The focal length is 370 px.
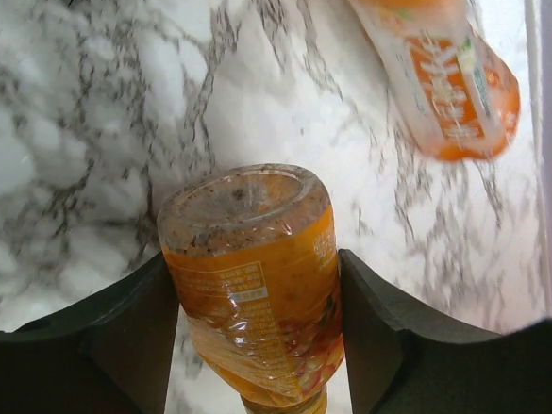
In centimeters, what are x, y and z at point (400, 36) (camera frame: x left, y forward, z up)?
(-5.0, 14.9, 6.9)

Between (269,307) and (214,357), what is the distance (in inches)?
1.28

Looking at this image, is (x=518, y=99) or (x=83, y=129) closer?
(x=83, y=129)

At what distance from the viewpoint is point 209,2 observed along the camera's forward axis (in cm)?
15.2

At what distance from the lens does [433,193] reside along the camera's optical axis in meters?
0.278

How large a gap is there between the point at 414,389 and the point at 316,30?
17.0 centimetres

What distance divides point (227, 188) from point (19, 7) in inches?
3.50

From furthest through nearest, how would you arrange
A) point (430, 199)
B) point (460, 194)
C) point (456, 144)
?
point (460, 194), point (430, 199), point (456, 144)

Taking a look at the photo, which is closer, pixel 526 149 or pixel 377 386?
pixel 377 386

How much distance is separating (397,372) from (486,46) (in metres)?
0.213

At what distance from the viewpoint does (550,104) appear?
1.164 feet

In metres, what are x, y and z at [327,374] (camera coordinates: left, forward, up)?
(-0.019, 0.136, -0.062)

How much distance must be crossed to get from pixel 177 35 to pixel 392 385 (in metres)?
0.143

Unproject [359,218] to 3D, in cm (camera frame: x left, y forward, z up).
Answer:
(-5.4, 23.8, -0.7)

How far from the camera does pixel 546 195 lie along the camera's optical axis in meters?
0.412

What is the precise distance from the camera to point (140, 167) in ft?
0.501

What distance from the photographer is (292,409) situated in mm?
139

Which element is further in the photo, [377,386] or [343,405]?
[343,405]

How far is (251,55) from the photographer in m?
0.168

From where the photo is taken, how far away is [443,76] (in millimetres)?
159

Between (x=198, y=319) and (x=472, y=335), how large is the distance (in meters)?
0.084

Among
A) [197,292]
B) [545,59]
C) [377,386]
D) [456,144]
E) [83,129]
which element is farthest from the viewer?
[545,59]

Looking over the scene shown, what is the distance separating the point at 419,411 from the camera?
0.067 m
